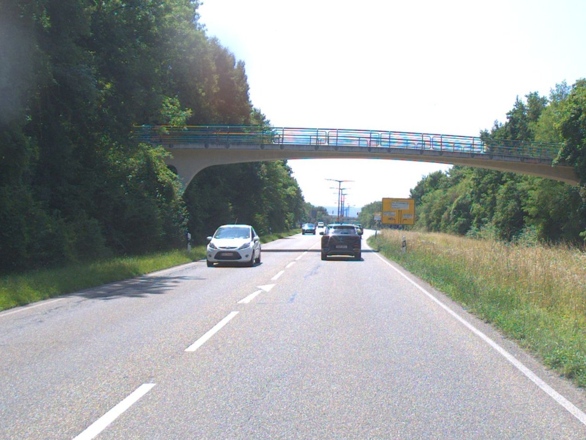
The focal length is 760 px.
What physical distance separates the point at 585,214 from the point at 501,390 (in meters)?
41.5

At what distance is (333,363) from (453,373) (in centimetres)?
143

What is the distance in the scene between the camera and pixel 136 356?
916cm

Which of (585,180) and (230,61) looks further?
(230,61)

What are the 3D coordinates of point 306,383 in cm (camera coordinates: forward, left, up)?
(750, -13, -154)

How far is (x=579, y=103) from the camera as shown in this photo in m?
42.9

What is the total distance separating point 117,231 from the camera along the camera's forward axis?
34700mm

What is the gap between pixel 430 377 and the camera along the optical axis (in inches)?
306

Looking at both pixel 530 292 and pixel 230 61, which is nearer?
pixel 530 292

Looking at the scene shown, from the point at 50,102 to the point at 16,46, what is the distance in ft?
29.9

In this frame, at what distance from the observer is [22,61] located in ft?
71.1

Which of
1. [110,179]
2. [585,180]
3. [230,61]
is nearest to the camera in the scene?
[110,179]

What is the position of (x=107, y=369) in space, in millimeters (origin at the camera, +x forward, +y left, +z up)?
(8353, 1986, -1526)

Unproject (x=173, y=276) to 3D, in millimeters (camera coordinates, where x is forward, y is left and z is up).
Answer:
(23117, 3565, -1594)

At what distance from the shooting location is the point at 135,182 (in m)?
38.8

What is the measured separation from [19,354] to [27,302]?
18.4 ft

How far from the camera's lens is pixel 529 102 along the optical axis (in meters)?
69.5

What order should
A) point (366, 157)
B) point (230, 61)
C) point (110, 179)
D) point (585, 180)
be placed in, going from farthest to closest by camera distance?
point (230, 61) > point (366, 157) > point (585, 180) > point (110, 179)

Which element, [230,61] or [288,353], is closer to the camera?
[288,353]

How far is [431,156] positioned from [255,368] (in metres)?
40.9

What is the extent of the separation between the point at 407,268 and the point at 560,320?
45.4 ft

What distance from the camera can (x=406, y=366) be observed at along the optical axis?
830 centimetres

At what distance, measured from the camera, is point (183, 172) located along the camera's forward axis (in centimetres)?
4662
